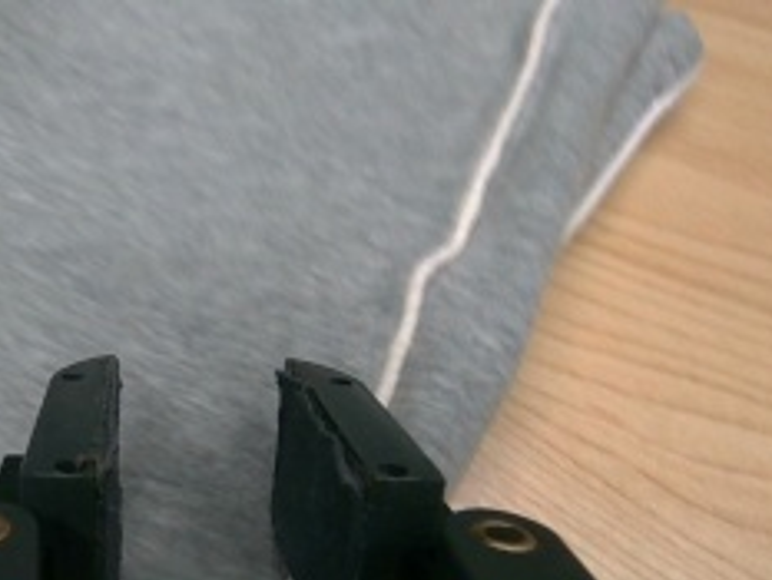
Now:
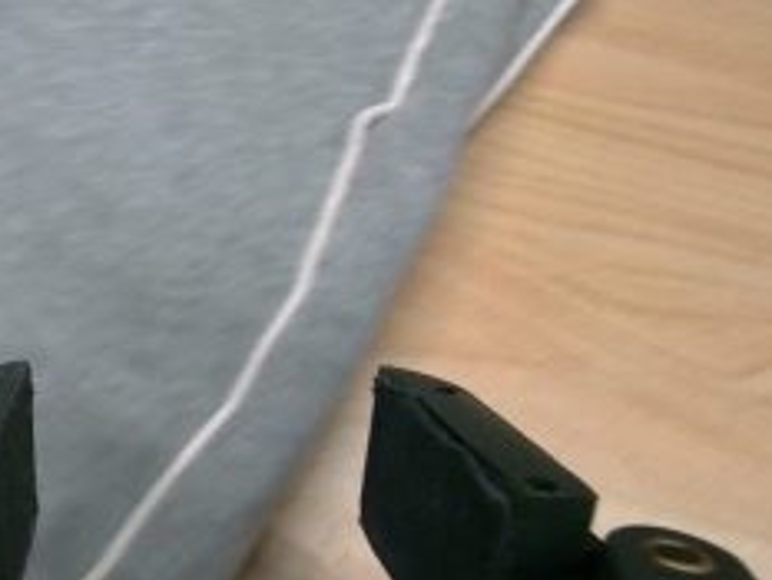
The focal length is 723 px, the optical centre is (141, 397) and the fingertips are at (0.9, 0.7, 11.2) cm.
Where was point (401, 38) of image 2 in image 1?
[467, 156]
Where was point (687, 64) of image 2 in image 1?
out of view
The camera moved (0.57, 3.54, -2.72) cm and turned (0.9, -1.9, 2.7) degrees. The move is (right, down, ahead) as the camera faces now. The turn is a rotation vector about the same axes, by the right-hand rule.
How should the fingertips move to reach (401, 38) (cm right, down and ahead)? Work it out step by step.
Same point in image 1: (467, 156)
Lens distortion: small
Corrected for the turn = (467, 156) rotated by (-0.9, 1.9, -2.7) degrees = (483, 149)
Parallax in y = 149 - 38 = 111 px
Pixels from centre = 149 - 397 = -248 px
Depth = (focal length × move down - pixels from centre × move ahead) / parallax = (723 × 3.54 - (-248) × (-2.72)) / 111 = (2559.42 - 674.56) / 111 = 1884.86 / 111 = 17.0 cm
Right of the camera = (x - centre x) × depth / focal length = (401 - 141) × 17.0 / 723 = 6.1 cm
Down from the camera = (y - centre y) × depth / focal length = (38 - 397) × 17.0 / 723 = -8.4 cm
From the fingertips = (right, down, depth) - fingertips = (6.1, -8.4, 17.0) - (0.9, 0.7, 11.2) = (5.2, -9.1, 5.8) cm
Between the fingers? no
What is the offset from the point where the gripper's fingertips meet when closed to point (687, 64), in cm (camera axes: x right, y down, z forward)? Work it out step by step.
Same point in image 1: out of view, so can't triangulate
Estimated depth ≈ 17.4 cm
Right of the camera ≈ 13.3 cm
Down from the camera ≈ -8.1 cm
From the fingertips = (right, down, depth) - fingertips = (13.3, -8.1, 17.4) - (0.9, 0.7, 11.2) = (12.4, -8.8, 6.2) cm
Between the fingers? no
